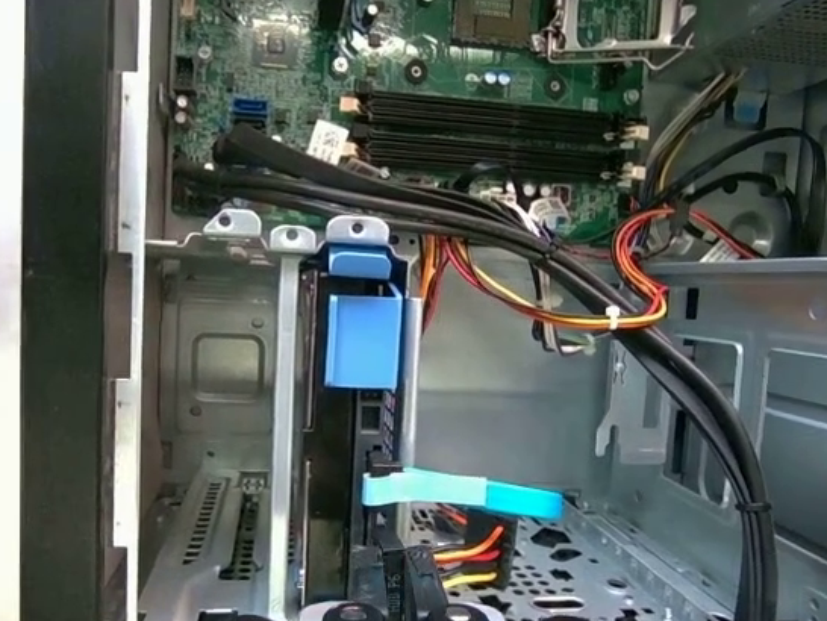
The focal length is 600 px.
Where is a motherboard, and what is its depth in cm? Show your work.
Location: (408, 52)
Edge pixels: (174, 20), (638, 114)
Size in pixels = √((638 − 174)² + (114 − 20)²) = 473 px
Actual size ≈ 24.5 cm
Depth = focal length × actual size ÷ size in pixels = 600 × 24.5 ÷ 473 = 31.1 cm
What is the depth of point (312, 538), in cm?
17.7
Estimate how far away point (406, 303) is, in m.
0.181
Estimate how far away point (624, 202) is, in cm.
32.0
